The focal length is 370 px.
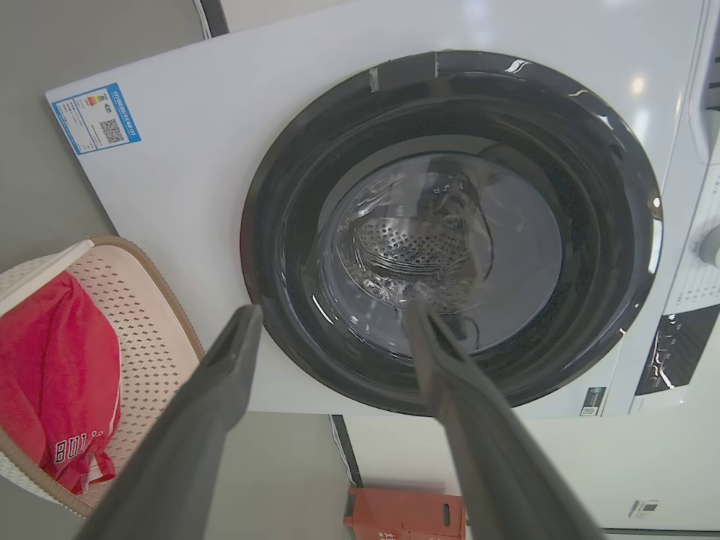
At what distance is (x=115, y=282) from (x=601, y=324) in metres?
0.645

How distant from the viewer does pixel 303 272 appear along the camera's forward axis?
21.02 inches

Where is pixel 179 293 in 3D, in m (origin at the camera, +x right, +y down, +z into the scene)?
(-0.297, 0.038, 0.589)

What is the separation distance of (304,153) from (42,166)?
380 millimetres

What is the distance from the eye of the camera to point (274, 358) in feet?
2.091

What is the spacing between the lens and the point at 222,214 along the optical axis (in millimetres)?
517

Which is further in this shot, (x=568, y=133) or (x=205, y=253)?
(x=205, y=253)

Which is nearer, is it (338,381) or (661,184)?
(661,184)

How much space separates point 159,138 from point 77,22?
0.900 ft

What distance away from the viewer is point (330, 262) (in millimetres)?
548

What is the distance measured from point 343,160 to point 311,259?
5.92 inches

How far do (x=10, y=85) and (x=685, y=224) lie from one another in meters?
0.890

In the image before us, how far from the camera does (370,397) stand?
606 millimetres

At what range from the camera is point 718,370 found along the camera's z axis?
0.651 m

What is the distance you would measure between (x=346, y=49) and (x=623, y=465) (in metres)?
0.998

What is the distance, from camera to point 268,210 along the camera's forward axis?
1.559 feet

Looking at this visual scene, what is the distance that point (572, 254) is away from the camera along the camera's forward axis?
0.464 m

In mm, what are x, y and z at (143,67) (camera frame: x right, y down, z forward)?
(-268, -252, 443)

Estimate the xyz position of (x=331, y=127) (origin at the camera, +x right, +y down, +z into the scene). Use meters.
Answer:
(-0.033, -0.164, 0.426)

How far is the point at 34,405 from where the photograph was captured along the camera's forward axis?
0.370m

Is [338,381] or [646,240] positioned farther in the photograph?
[338,381]
